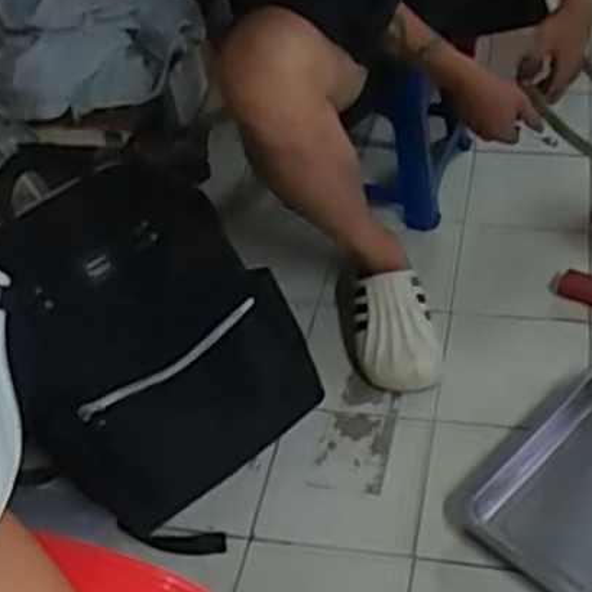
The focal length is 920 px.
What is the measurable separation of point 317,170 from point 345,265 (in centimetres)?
30.4

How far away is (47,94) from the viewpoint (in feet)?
3.230

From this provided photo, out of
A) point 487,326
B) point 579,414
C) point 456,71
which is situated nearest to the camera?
point 456,71

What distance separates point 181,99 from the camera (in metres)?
1.515

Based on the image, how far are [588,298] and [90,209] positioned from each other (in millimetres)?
684

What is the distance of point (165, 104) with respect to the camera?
1485mm

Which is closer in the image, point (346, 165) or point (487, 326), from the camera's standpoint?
point (346, 165)

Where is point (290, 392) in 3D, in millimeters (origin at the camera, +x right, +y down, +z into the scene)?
(-6, 115, 1101)

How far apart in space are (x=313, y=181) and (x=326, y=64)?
0.138 meters

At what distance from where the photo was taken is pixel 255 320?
1.106 meters

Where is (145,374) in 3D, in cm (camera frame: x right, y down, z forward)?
(-16.8, 8.7, 105.4)

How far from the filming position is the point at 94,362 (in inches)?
41.08

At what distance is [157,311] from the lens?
1.084m

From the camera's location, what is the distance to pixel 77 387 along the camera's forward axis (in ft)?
3.368

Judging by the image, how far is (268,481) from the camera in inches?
45.30

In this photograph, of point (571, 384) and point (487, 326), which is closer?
point (571, 384)

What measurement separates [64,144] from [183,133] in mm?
468

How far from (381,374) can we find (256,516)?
244 millimetres

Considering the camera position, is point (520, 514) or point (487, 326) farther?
point (487, 326)

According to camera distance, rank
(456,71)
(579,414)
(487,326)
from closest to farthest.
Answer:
(456,71) → (579,414) → (487,326)

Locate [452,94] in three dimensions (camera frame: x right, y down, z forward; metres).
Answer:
(0.182, -0.234, 1.059)

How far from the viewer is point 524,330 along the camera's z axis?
4.218ft

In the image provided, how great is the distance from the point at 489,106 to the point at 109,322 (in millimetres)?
500
